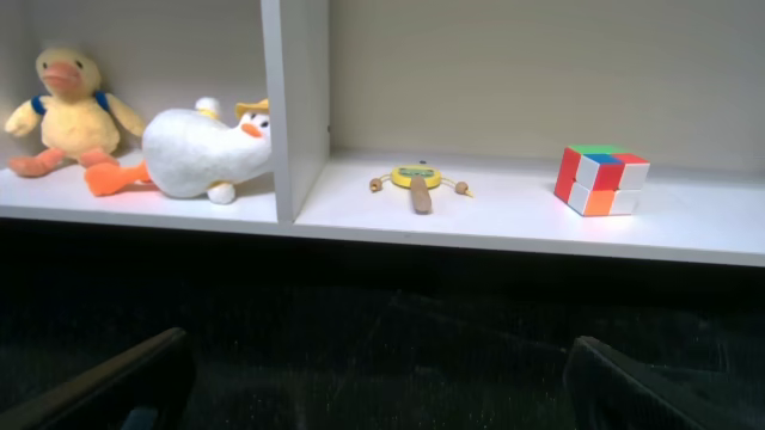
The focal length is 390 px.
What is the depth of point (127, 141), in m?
0.439
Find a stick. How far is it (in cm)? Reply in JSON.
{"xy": [420, 183], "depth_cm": 37.2}
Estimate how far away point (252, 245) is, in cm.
44.4
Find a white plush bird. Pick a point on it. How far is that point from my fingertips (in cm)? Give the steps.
Where the fingertips would meet: pixel (381, 339), depth ≈ 9.9 cm
White plush bird: pixel (196, 152), depth ≈ 31.4 cm
Forward = object depth − fingertip depth = 31.4 − 9.9 = 21.5 cm
Right of the fingertips ≈ -14.8 cm
Down from the fingertips ≈ -8.4 cm
Total distance = √(forward² + right² + down²) = √(21.5² + (-14.8)² + (-8.4)²) = 27.4 cm
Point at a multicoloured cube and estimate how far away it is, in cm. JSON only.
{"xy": [599, 179], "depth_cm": 33.1}
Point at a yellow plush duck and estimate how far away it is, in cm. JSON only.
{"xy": [62, 106], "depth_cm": 38.8}
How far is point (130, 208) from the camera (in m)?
0.329
